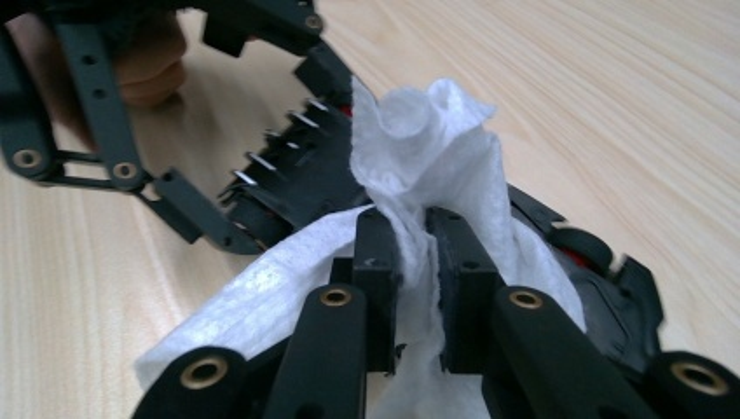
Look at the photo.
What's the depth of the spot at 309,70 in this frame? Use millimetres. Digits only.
155
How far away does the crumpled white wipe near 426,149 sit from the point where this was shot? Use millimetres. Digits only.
95
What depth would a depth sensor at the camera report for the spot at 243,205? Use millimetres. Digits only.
125
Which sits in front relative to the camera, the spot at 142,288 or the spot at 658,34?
spot at 142,288
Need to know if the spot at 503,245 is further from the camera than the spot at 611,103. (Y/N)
N
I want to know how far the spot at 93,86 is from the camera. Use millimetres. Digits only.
111
